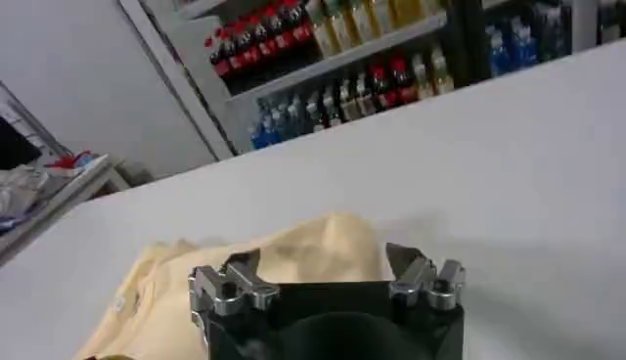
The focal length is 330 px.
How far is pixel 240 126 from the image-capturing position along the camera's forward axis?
1.414 m

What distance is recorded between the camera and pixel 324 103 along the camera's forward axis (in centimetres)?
130.4

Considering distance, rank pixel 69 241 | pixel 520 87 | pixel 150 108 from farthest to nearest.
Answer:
pixel 150 108
pixel 69 241
pixel 520 87

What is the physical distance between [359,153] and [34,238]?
3.300ft

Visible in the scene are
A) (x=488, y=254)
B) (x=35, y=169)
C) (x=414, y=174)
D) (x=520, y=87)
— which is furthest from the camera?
(x=35, y=169)

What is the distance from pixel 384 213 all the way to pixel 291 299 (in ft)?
0.621

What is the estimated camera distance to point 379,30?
111.1 centimetres

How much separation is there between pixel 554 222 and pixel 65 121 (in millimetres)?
2972

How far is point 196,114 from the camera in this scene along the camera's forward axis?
209.0cm

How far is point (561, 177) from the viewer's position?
261 millimetres

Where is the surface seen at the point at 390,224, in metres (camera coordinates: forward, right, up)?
(0.300, 0.068, -0.035)

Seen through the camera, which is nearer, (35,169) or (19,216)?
(19,216)

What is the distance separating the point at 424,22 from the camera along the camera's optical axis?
3.436 feet

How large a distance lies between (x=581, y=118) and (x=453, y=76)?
94.2 cm

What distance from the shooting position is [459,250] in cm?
24.8

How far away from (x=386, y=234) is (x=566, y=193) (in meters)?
0.143

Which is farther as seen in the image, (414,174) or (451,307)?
(414,174)

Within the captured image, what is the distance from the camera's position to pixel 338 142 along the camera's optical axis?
475 millimetres

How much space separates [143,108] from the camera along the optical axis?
2153 mm

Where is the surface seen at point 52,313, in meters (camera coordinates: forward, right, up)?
(0.428, -0.353, -0.170)

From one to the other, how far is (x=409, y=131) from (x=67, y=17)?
2.345 meters

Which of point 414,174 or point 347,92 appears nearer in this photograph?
point 414,174

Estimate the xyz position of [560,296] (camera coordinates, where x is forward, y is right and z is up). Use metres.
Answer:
(0.193, 0.147, -0.067)
